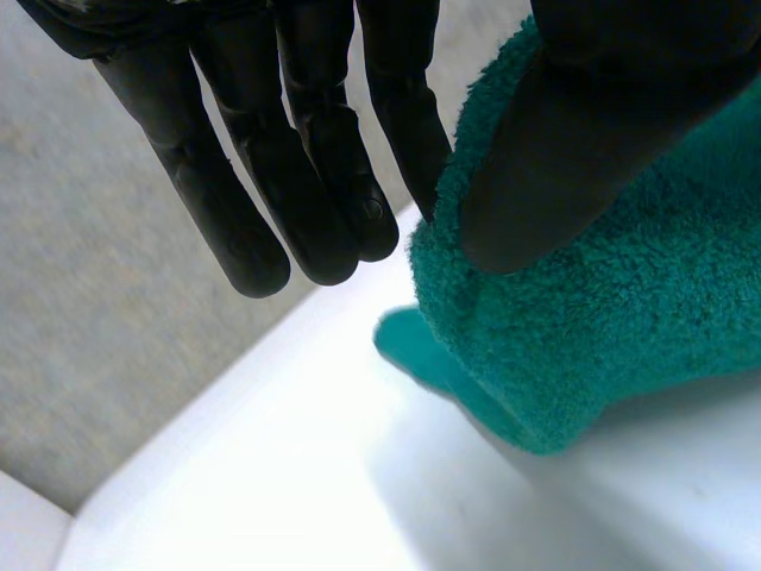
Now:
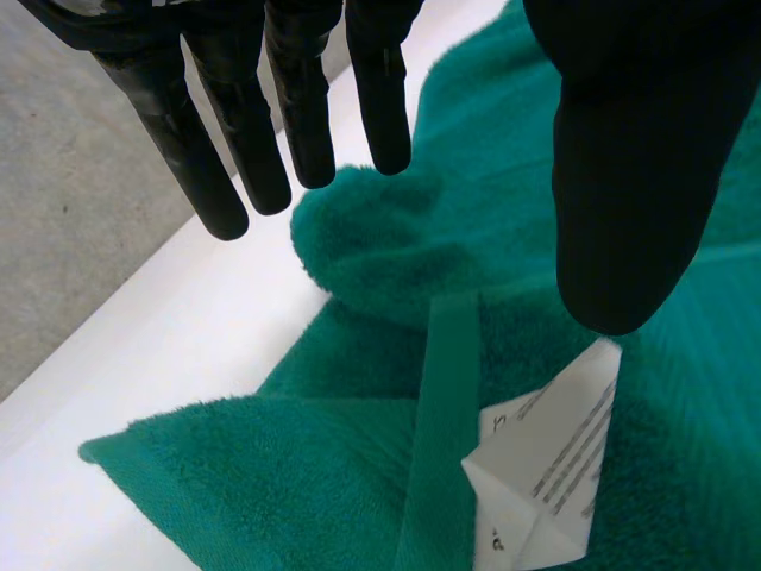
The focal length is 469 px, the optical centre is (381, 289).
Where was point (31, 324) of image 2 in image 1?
[181, 377]
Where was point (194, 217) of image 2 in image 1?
[306, 300]
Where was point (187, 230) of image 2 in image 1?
[299, 311]
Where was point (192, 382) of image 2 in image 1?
[295, 437]
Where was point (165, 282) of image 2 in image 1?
[281, 354]
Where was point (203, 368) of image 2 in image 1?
[305, 427]
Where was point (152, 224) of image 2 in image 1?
[274, 304]
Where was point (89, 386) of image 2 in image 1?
[221, 431]
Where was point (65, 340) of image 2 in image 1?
[203, 392]
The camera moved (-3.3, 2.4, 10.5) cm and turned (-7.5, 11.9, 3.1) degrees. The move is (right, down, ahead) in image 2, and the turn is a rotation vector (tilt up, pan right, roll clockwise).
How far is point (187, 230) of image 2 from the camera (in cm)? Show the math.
Match in image 1: (299, 311)
Lens distortion: small
With the camera's turn undone = (299, 311) rotated by (7.5, -11.9, -3.1) degrees = (193, 256)
Parallax in y = 256 - 230 = 26 px
Pixels from centre = 256 - 289 = -33 px
Depth = (focal length * move down - pixels from centre * move ahead) / parallax = (469 * 2.4 - (-33) * 10.5) / 26 = (1125.6 - (-346.5)) / 26 = 1472.1 / 26 = 56.6 cm
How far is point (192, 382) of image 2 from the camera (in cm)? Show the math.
Match in image 1: (295, 437)
Lens distortion: small
With the camera's turn undone = (295, 437) rotated by (7.5, -11.9, -3.1) degrees = (200, 386)
Parallax in x = 200 - 192 = 8 px, too small to triangulate
Depth by eye ≈ 32.4 cm
